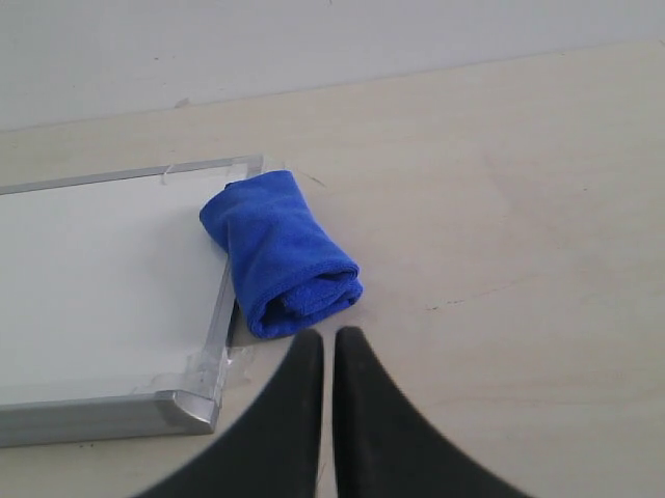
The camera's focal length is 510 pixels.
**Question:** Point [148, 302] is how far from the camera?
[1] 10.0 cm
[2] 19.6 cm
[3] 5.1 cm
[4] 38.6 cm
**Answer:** 4

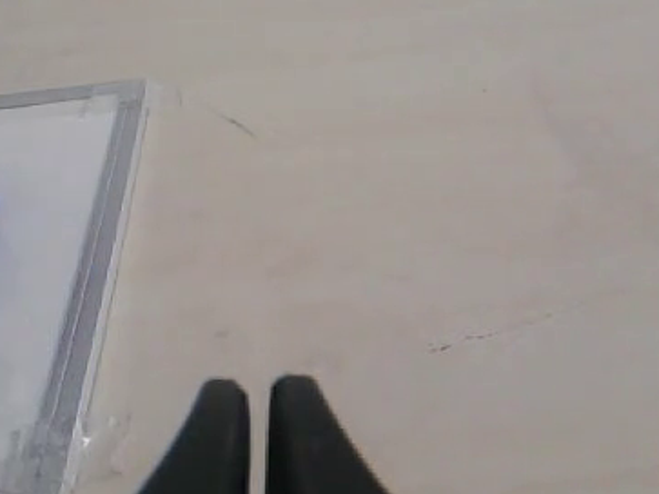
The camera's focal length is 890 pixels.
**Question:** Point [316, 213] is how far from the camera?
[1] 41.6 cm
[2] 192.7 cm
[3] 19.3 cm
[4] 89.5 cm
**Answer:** 1

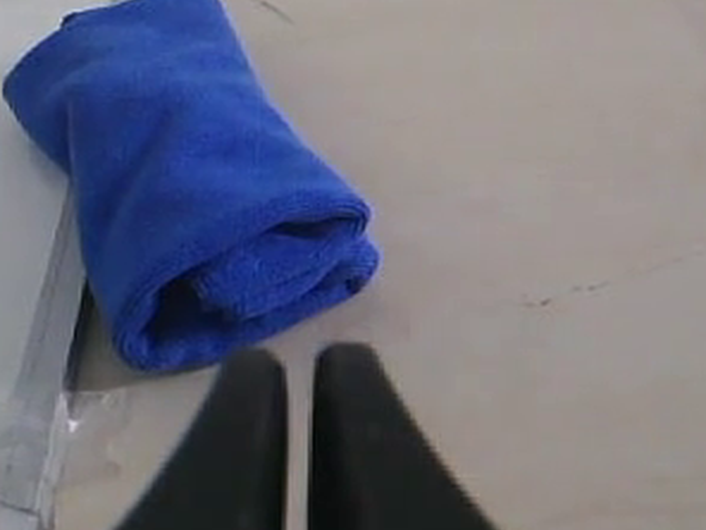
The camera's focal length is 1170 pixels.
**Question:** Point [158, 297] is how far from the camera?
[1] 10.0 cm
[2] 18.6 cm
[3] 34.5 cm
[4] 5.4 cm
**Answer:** 3

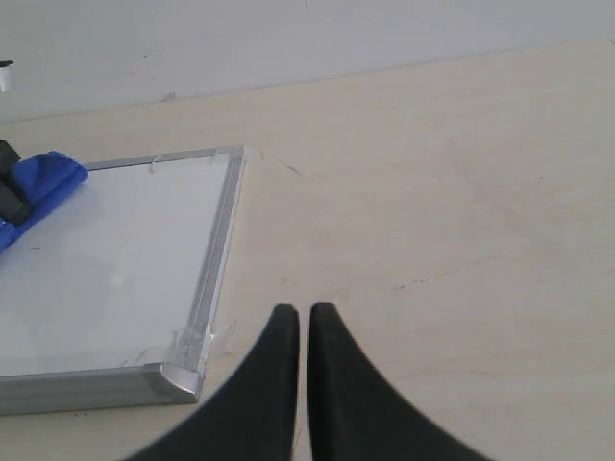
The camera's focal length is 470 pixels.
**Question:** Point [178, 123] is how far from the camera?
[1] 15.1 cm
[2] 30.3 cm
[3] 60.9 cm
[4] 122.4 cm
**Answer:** 3

